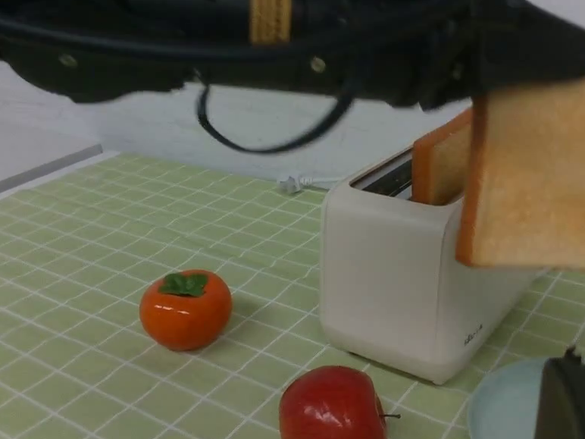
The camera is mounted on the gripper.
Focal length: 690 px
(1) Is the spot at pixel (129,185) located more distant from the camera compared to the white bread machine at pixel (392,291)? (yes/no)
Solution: Yes.
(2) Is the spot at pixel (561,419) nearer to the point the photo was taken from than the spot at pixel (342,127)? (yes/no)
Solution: Yes.
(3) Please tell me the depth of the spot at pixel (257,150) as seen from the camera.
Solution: 1037 millimetres.
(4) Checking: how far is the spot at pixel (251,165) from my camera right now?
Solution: 1094 millimetres.
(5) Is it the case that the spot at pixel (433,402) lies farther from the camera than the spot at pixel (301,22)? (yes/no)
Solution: Yes.
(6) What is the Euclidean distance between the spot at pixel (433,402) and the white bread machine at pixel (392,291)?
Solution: 106 millimetres.
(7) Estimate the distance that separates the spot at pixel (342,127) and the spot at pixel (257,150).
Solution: 150 millimetres.
